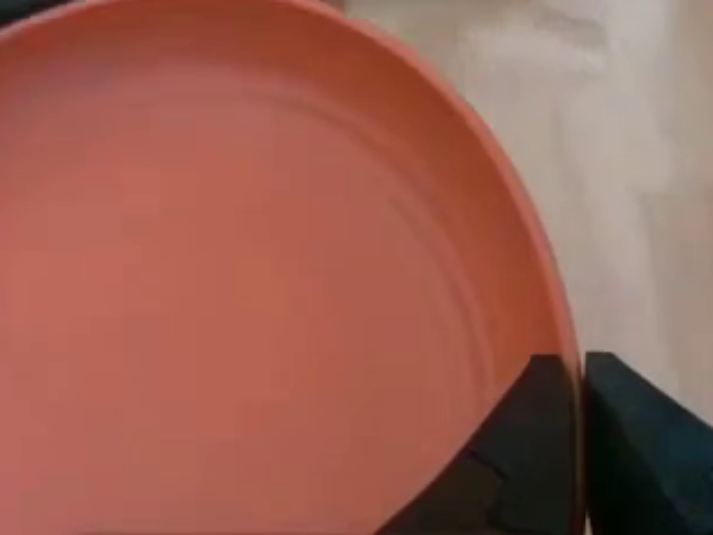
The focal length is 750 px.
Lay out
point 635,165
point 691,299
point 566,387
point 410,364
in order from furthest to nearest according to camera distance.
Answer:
1. point 635,165
2. point 691,299
3. point 410,364
4. point 566,387

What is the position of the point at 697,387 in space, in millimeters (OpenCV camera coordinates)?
(82, 29, 168)

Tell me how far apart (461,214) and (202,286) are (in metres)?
0.053

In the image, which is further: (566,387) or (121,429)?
(121,429)

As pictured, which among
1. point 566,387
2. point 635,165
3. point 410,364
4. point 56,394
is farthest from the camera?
point 635,165

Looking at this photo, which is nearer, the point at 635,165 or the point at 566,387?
the point at 566,387

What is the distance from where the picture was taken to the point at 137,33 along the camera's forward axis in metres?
0.160

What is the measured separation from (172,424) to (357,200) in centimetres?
5.3

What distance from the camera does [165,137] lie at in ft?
0.521

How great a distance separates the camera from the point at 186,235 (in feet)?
0.504

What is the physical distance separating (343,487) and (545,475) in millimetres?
66

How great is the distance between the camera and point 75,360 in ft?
0.510

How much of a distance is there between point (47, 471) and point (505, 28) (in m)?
0.188

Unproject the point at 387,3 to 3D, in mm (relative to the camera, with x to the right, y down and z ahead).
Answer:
(12, -98, 278)

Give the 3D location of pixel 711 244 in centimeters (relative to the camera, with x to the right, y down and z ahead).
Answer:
(9.3, -0.6, 18.4)

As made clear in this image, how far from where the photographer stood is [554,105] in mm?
226

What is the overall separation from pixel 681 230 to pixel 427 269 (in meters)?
0.094

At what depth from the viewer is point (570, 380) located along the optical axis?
9.2 cm

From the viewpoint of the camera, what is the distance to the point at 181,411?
5.68 inches

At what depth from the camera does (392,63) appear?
0.133m

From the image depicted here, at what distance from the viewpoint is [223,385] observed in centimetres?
14.3

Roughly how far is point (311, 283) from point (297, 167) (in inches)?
0.90

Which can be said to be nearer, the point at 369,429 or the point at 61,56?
the point at 369,429
